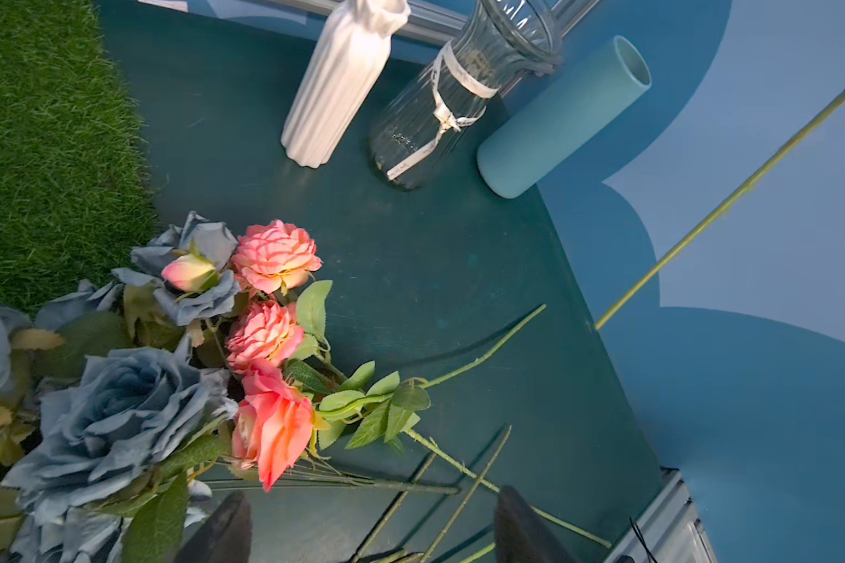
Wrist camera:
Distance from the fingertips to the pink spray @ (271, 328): 0.191 meters.
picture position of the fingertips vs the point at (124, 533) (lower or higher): Higher.
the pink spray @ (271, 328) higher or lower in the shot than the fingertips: Higher.
